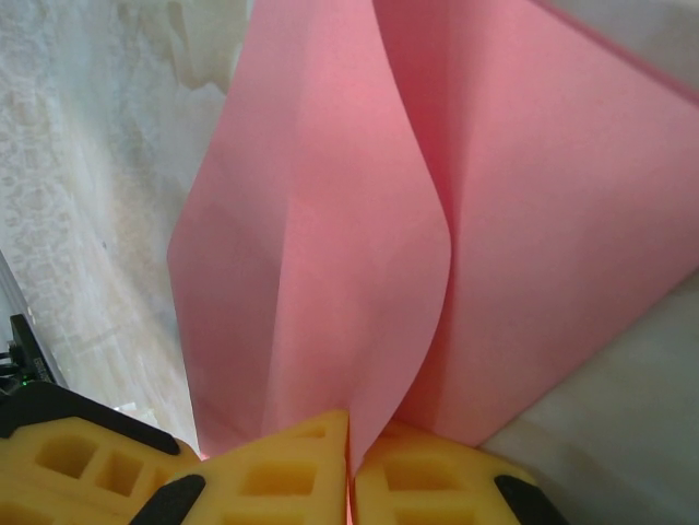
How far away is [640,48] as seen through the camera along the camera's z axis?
0.151 feet

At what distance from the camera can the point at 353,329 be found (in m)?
0.086

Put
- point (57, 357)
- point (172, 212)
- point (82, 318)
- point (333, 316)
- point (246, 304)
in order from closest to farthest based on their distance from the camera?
point (333, 316) → point (246, 304) → point (172, 212) → point (82, 318) → point (57, 357)

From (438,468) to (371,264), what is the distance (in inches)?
1.42

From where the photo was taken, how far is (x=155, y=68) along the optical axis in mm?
126

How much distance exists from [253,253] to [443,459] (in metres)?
0.064

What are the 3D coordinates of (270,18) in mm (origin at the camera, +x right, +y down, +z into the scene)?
(-16, -50, 86)

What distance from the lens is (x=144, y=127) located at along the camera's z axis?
0.459 ft

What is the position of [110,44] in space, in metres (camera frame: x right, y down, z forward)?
(-0.083, -0.077, 0.146)

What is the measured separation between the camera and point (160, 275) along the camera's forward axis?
0.155 metres

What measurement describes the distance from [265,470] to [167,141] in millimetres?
102

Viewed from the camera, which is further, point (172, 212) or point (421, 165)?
point (172, 212)

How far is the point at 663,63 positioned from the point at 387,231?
0.043 m

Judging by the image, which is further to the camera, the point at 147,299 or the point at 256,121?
the point at 147,299

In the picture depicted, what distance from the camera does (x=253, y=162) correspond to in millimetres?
99

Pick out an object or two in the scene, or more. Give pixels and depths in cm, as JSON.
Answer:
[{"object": "paper plane", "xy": [329, 242], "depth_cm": 8.6}]

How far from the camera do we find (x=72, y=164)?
0.206 metres

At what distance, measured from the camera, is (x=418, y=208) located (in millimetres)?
69
